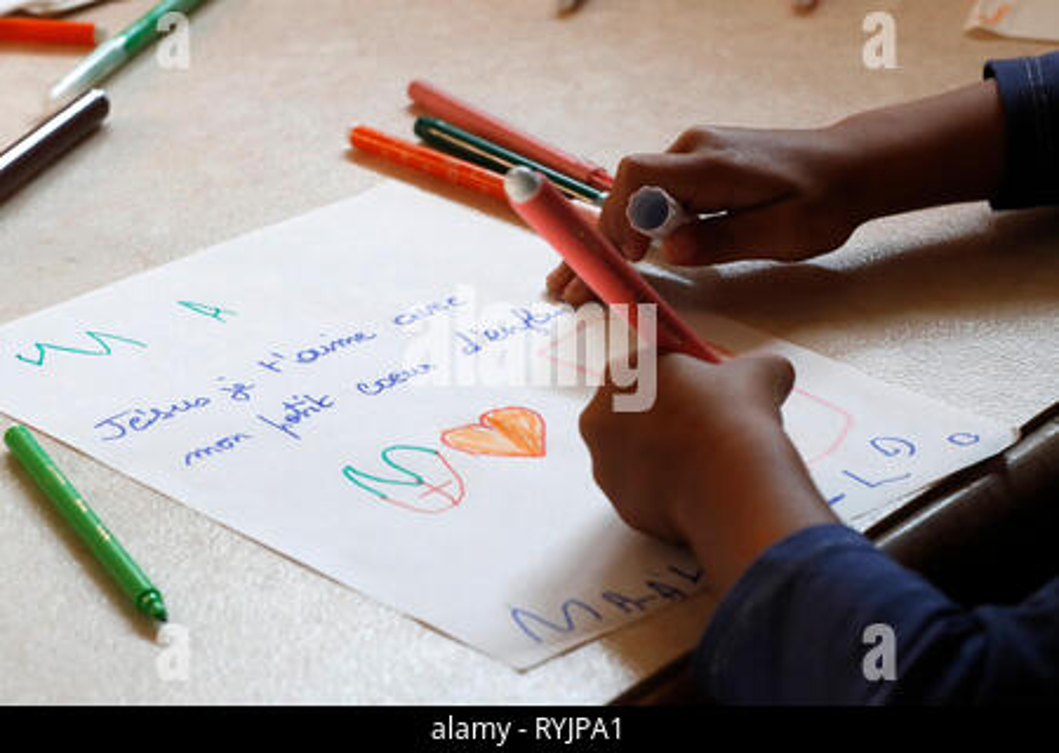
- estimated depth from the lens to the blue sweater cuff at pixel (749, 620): 70.9 centimetres
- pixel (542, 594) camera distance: 74.2 centimetres
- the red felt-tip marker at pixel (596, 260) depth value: 75.9 centimetres
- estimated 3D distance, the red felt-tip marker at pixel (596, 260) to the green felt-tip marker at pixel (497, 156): 26.6 centimetres
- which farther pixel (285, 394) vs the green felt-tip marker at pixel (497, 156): The green felt-tip marker at pixel (497, 156)
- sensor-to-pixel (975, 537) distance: 78.8 centimetres
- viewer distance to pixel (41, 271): 94.9 centimetres
